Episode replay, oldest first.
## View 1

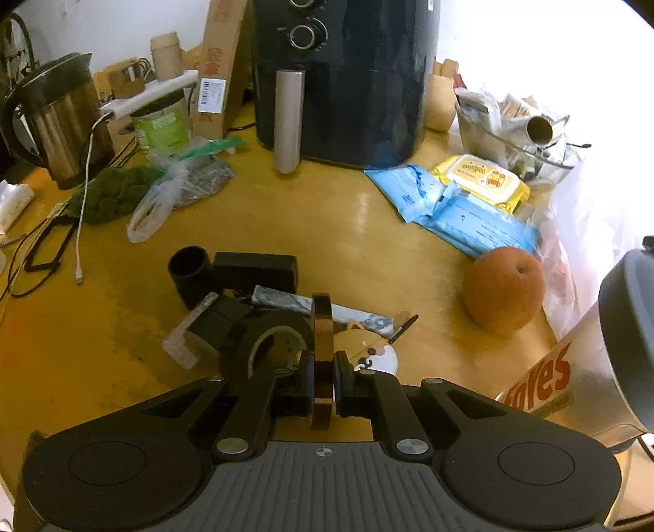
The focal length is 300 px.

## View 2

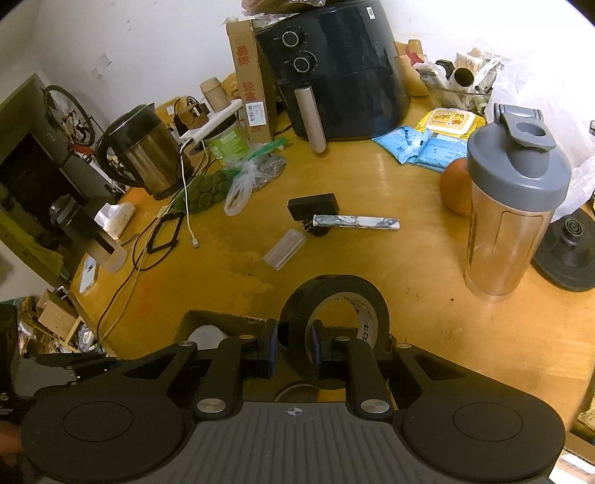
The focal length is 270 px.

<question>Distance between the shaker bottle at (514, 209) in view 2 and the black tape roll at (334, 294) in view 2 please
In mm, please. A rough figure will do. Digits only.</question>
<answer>142</answer>
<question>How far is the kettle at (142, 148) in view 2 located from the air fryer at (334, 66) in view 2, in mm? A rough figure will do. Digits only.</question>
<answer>525</answer>
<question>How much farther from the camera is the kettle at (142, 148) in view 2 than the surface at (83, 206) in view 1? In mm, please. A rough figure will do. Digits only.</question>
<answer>290</answer>
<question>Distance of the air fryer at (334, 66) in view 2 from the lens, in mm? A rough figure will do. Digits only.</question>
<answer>406</answer>
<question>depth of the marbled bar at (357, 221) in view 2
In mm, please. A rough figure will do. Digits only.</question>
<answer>371</answer>
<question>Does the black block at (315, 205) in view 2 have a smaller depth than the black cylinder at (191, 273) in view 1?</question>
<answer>No.</answer>
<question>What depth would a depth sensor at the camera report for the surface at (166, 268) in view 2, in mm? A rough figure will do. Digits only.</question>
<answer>513</answer>
